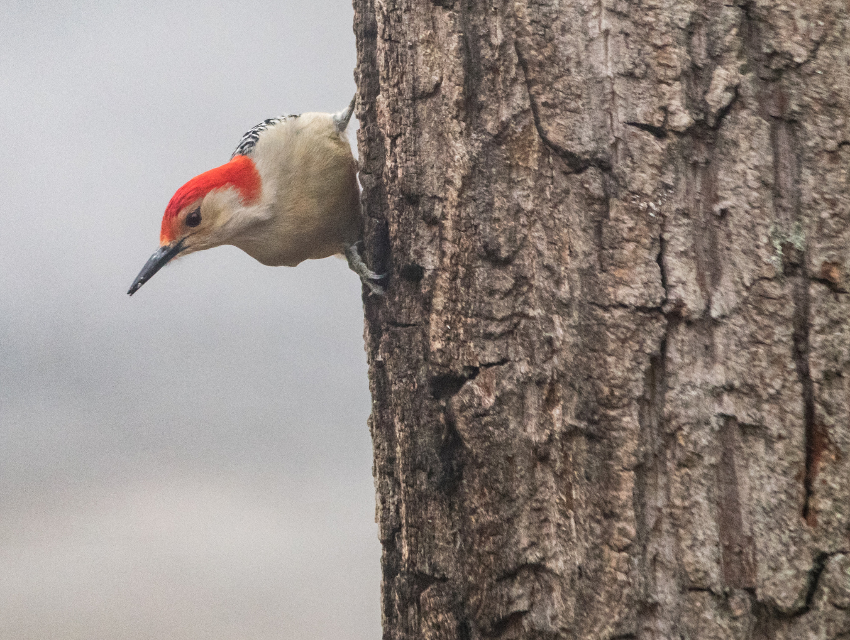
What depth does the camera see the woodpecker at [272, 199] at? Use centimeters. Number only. 41.1
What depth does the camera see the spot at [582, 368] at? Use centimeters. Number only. 29.2
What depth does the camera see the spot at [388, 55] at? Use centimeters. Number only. 31.8
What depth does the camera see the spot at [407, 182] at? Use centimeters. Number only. 31.4
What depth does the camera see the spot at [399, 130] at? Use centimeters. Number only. 31.5
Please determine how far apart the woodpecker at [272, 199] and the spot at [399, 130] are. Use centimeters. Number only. 11.1
